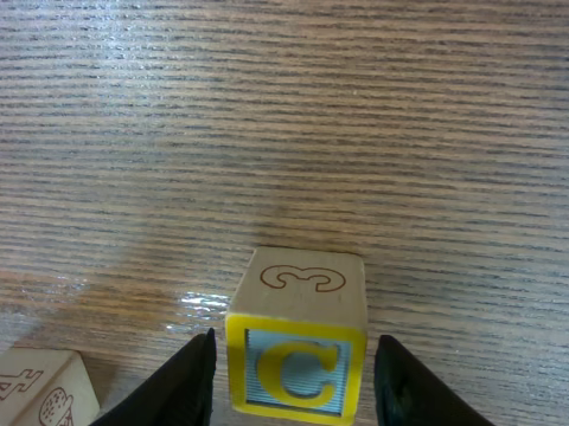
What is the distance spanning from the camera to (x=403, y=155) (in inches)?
3.61

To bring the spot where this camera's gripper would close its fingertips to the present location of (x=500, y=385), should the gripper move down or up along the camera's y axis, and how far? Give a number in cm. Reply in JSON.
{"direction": "down", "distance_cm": 1.8}

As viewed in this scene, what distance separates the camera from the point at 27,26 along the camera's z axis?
0.094 meters

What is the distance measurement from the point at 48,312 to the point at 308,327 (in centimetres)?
10.0

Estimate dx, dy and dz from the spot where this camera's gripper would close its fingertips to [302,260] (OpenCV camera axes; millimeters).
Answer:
(2, -22, 6)

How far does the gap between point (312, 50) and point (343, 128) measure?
0.062 ft

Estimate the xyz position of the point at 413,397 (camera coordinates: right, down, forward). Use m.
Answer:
(0.022, 0.032, 0.066)

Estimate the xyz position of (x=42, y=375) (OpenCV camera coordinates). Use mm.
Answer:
(-80, 54, 127)

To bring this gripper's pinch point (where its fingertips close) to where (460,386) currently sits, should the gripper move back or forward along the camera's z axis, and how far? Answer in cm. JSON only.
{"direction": "forward", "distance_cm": 2.1}

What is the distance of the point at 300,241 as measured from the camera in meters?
0.105

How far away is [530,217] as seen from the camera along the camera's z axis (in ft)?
0.304

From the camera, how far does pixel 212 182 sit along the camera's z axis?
0.335 ft

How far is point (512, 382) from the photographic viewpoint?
0.113m

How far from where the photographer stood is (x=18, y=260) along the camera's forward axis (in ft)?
0.406

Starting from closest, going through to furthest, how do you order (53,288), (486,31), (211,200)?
1. (486,31)
2. (211,200)
3. (53,288)

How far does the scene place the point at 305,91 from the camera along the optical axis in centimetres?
9.0

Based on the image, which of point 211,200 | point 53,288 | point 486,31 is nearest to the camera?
point 486,31

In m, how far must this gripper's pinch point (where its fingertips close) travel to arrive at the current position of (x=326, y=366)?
0.015

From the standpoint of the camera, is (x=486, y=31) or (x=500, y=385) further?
(x=500, y=385)

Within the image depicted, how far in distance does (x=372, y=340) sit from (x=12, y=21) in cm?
12.7

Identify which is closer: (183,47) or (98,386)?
(183,47)

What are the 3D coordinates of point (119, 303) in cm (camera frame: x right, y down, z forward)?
(-5.3, 2.9, 12.4)

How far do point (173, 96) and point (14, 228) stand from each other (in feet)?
0.226

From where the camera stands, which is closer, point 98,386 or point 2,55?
point 2,55

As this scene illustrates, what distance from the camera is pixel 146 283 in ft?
0.391

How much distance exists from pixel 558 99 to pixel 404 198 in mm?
39

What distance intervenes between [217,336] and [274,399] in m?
0.040
